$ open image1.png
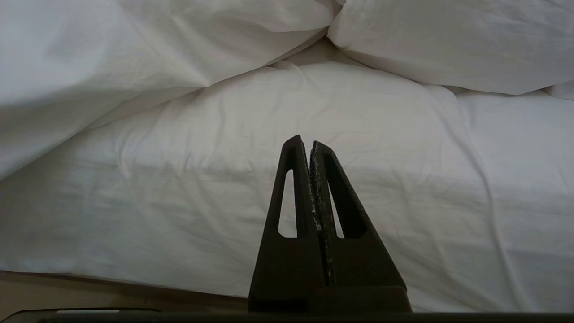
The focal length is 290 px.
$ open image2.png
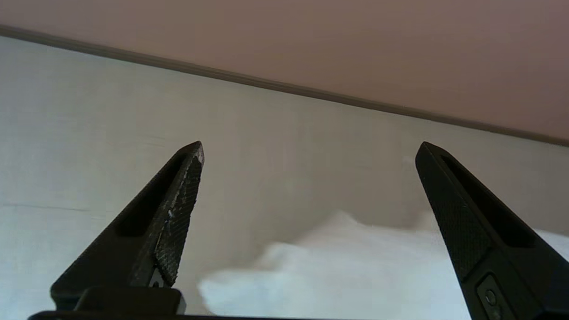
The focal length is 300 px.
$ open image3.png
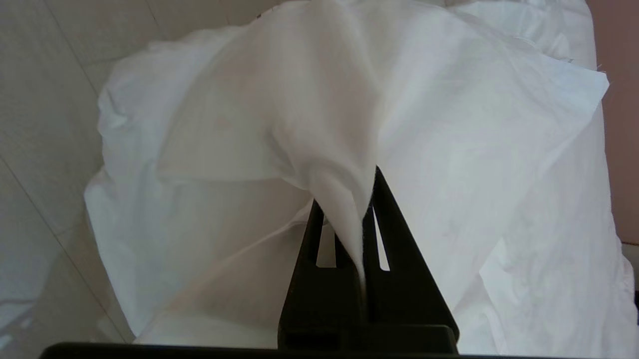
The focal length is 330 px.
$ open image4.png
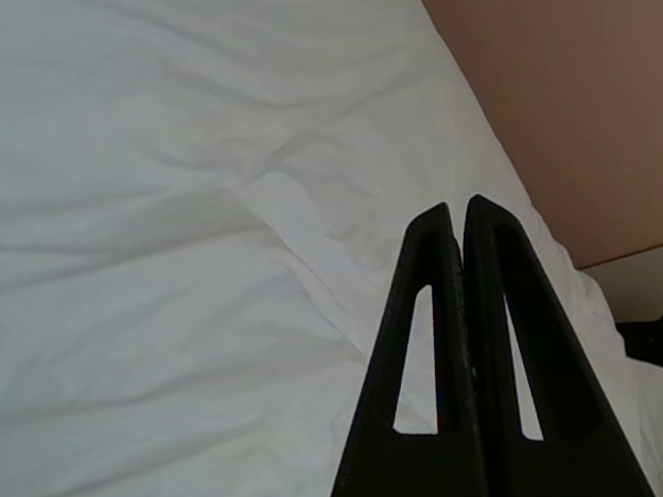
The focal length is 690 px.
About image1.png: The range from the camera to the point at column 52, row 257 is 38.7 centimetres.
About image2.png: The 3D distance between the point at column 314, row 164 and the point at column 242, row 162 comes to 23.5 centimetres.
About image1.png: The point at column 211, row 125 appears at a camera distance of 28.2 centimetres.
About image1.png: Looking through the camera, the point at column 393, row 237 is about 27.0 centimetres away.
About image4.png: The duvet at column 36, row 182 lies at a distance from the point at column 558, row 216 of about 269.4 centimetres.
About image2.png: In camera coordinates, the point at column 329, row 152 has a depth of 102.1 centimetres.
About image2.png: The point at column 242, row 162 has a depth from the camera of 94.2 centimetres.
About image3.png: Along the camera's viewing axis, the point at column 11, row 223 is 60.8 centimetres out.
